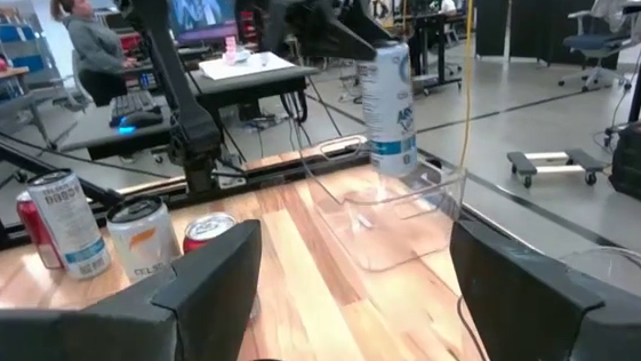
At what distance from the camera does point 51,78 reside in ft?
15.227

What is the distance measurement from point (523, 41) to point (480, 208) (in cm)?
443.1

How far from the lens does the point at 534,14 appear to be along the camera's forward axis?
17.086 ft

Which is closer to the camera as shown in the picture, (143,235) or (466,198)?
(143,235)

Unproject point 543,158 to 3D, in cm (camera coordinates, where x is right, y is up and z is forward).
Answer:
(159.4, 15.9, 263.5)

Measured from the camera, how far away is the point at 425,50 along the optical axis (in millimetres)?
5254

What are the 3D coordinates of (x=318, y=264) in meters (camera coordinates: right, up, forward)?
(-0.003, -0.116, 0.515)

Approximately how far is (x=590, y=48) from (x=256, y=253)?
518.4 centimetres

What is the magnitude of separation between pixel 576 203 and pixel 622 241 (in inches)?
15.83

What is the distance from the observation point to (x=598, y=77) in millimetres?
4561

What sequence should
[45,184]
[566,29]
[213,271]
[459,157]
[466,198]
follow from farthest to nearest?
[566,29], [459,157], [466,198], [45,184], [213,271]

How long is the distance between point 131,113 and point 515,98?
432.8cm

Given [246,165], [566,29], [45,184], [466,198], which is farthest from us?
[566,29]

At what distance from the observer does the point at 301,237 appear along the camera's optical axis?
58.0cm

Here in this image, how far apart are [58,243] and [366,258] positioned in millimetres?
427

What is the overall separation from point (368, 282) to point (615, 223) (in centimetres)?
210.4

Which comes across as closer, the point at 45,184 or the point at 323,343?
the point at 323,343

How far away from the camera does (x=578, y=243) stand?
6.002 feet

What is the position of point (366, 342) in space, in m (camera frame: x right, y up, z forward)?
(0.047, -0.167, 0.386)

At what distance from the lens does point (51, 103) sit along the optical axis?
15.712 ft

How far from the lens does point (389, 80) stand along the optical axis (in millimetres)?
393

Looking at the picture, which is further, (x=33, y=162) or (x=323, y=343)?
(x=33, y=162)

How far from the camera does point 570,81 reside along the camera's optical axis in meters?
4.746
